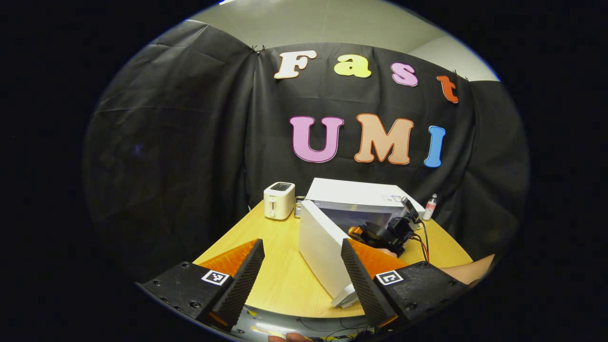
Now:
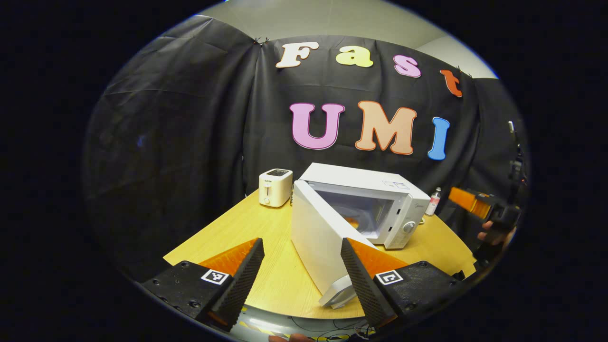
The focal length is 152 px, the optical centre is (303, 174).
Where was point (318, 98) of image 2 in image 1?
[317, 111]
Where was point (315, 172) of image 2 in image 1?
[318, 190]
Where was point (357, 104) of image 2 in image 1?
[356, 117]
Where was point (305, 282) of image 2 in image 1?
[315, 289]
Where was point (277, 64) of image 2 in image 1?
[275, 75]
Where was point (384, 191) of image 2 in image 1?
[383, 206]
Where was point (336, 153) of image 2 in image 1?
[336, 165]
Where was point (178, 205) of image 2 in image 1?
[186, 220]
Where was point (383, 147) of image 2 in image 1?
[381, 158]
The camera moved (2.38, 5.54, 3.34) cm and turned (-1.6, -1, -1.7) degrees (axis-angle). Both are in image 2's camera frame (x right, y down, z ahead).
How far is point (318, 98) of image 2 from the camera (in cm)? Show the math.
Same point in image 1: (317, 111)
Lens distortion: too large to triangulate
Depth by eye ≈ 75.2 cm
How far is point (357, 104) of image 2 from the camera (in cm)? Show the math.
Same point in image 1: (356, 117)
Lens distortion: too large to triangulate
Depth by eye ≈ 70.0 cm
